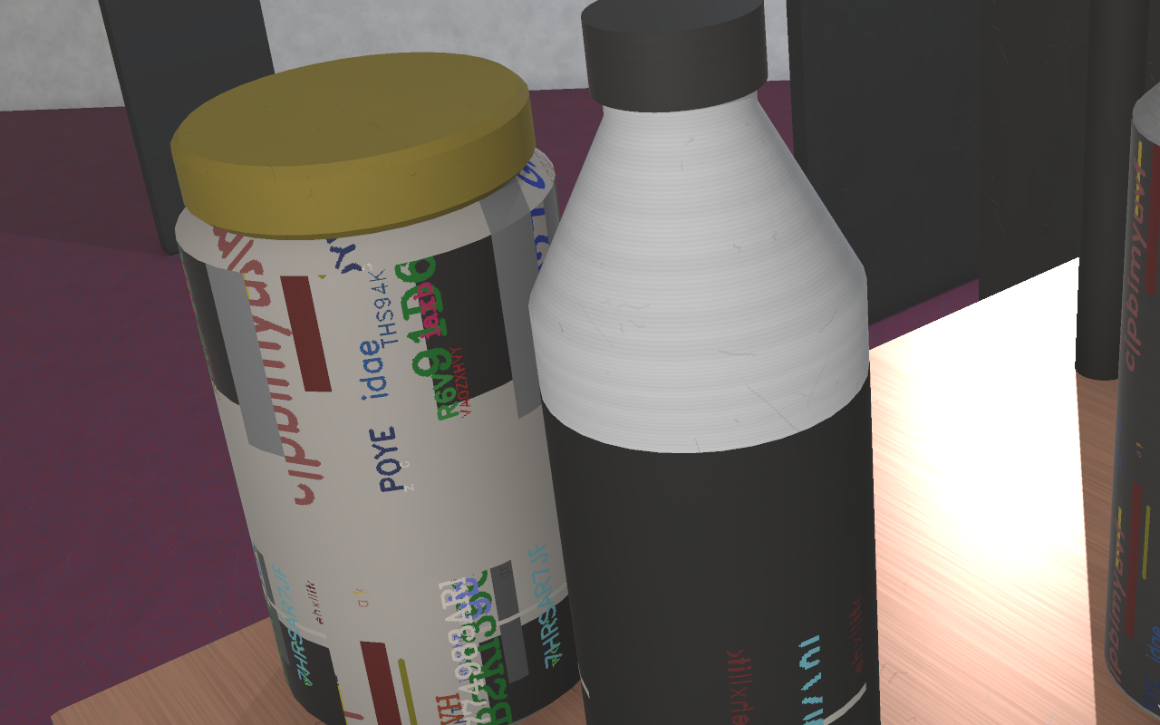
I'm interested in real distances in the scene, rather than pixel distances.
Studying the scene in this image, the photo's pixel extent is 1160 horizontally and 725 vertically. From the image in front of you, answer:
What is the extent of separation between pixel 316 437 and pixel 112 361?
2.580 metres

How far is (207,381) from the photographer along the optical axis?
2661mm

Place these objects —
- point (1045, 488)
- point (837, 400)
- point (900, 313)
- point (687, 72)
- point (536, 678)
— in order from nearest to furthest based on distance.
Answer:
point (687, 72)
point (837, 400)
point (536, 678)
point (1045, 488)
point (900, 313)

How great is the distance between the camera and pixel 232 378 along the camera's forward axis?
1.046ft

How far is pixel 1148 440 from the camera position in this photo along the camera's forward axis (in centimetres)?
30.7

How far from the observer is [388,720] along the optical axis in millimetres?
346

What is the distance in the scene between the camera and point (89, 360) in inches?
109.83

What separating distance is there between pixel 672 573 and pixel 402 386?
0.068m

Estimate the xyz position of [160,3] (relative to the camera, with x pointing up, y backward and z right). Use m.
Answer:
(0.685, -3.003, -0.800)

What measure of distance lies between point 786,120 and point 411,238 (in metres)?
3.271

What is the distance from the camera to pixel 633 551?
27.6cm

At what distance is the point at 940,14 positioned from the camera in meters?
2.423

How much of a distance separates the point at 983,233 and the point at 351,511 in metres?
1.933

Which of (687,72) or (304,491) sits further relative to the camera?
(304,491)

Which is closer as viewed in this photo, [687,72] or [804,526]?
[687,72]

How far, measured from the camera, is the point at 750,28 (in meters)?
0.250

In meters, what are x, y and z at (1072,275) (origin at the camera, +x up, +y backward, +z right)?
(0.029, -0.530, 0.166)

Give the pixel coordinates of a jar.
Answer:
[385, 379]
